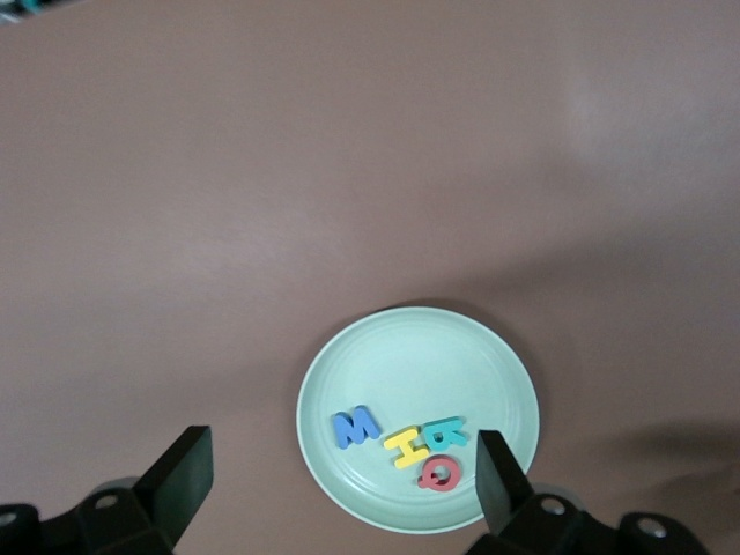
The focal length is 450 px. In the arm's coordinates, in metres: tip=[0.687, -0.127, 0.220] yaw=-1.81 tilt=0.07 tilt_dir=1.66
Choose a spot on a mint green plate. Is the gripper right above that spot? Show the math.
Mint green plate: at (420, 364)
Going straight down, the gripper lands at: (378, 330)
Offset right in the picture ≈ 0.034 m
Offset up in the picture ≈ -0.032 m
Picture right, in the arm's axes = (cos(yaw), sin(yaw)) = (cos(-1.81), sin(-1.81)) = (-0.237, -0.972)
Picture up, in the arm's axes = (-sin(yaw), cos(yaw)) = (0.972, -0.237)
Move = offset right × picture right + offset up × picture up = 0.034 × (-0.237, -0.972) + (-0.032) × (0.972, -0.237) = (-0.039, -0.025) m
Goal = tip + move = (0.687, -0.127) + (-0.039, -0.025) = (0.648, -0.152) m
Distance to move = √((-0.039)² + (-0.025)²) = 0.046 m
Lined up (within 0.02 m)? 0.046 ≥ 0.02, so no
